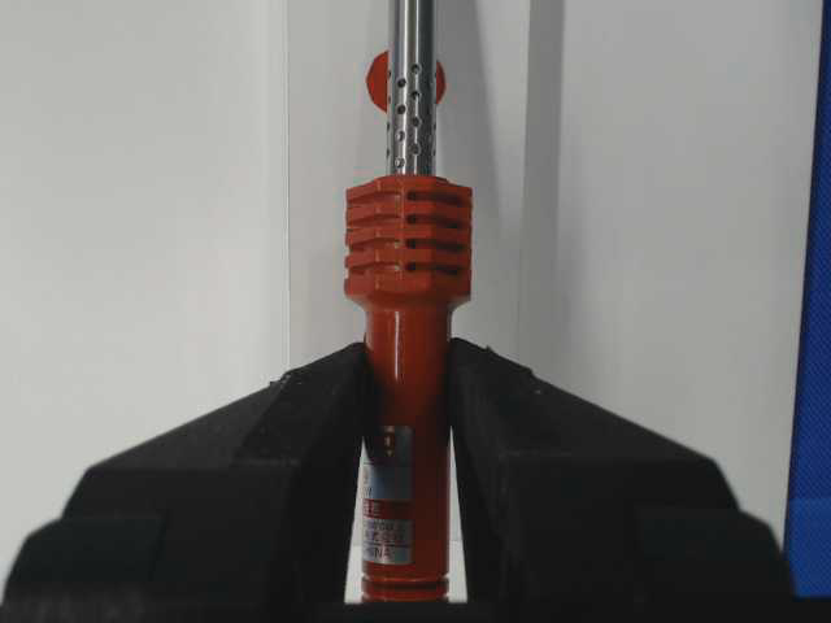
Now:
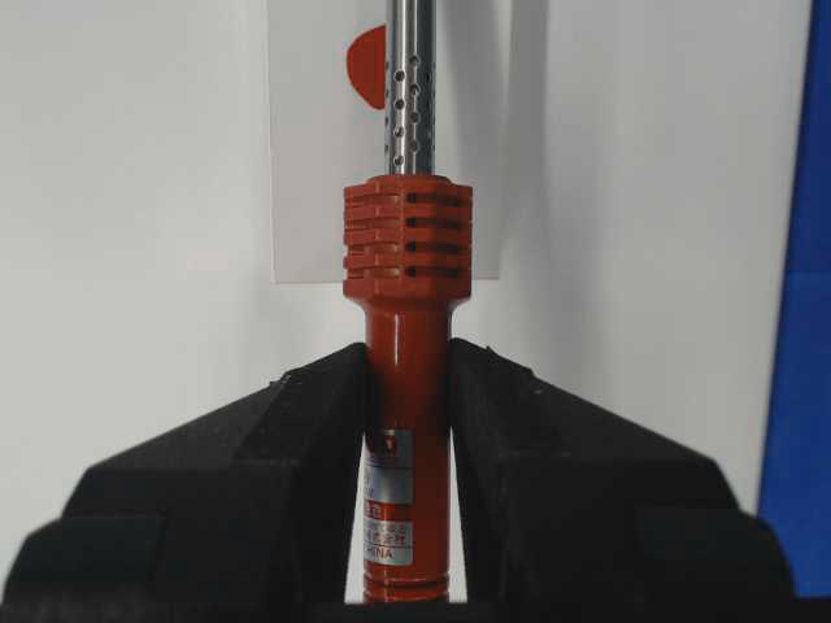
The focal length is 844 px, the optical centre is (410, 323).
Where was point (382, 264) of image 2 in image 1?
moved
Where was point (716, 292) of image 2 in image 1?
hidden
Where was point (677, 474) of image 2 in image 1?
on the gripper
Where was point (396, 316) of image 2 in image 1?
moved
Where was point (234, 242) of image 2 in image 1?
hidden
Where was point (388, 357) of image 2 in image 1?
moved
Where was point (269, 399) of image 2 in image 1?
on the gripper
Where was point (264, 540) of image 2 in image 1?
on the gripper
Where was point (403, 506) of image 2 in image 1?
moved
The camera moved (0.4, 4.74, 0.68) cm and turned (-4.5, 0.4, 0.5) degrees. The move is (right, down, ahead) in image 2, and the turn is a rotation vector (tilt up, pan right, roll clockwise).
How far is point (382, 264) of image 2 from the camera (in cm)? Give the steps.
Match in image 1: it moved, so can't triangulate
Estimated depth ≈ 15.1 cm
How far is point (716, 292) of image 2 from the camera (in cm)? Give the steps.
Match in image 1: hidden, so can't triangulate
Estimated depth ≈ 24.0 cm
